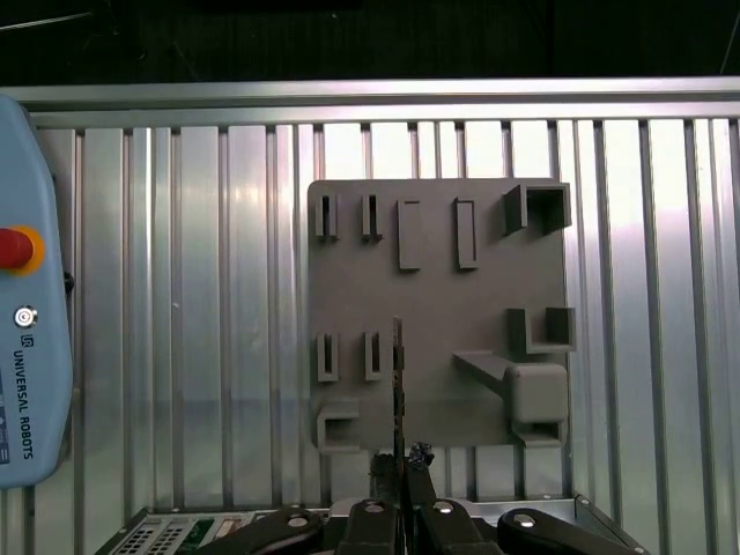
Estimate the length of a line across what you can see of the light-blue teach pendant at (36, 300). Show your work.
True span: about 25.6 cm
Endpoints: (36, 139), (36, 482)
Apparent span = 482 - 139 = 343 px
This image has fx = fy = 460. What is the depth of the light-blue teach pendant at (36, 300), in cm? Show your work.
Distance = focal length * true span / apparent span = 460 * 25.6 / 343 = 34.3 cm
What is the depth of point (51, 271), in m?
0.34
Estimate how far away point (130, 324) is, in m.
0.37
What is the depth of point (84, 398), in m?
0.37
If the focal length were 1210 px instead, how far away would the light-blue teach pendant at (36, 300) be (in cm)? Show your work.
Distance = focal length * true span / apparent span = 1210 * 25.6 / 343 = 90.3 cm
